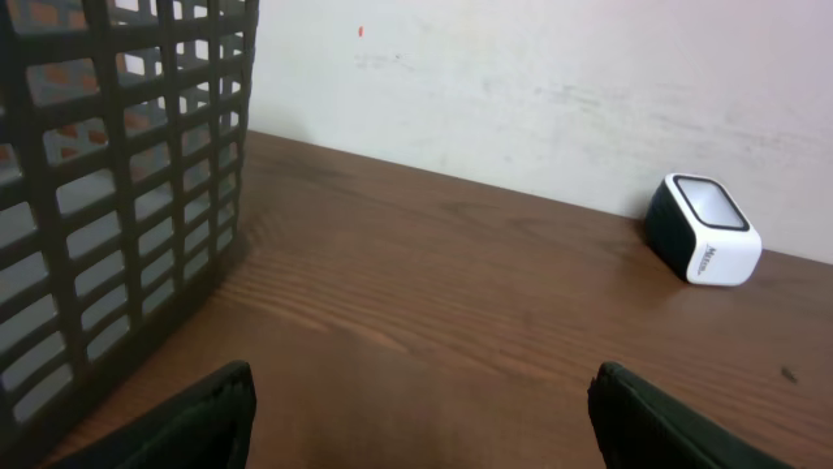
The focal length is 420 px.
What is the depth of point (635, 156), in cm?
56.9
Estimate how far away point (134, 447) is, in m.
0.060
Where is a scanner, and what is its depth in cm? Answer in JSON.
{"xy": [704, 228], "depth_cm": 45.0}
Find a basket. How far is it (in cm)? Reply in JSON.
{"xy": [117, 170], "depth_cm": 19.5}
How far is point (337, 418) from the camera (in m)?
0.266
